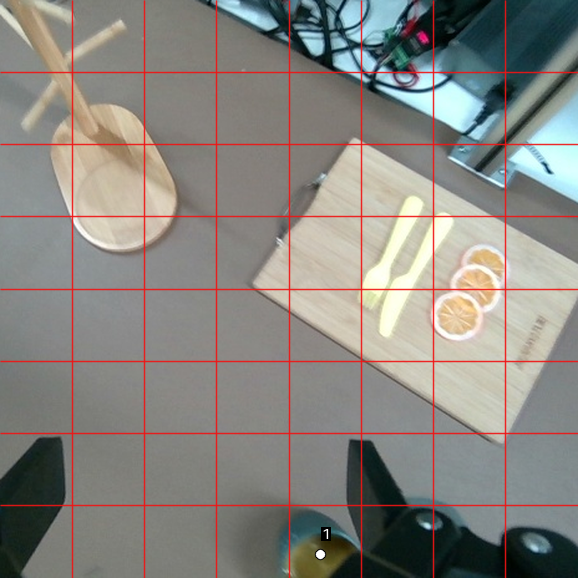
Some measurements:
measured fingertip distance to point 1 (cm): 35.2
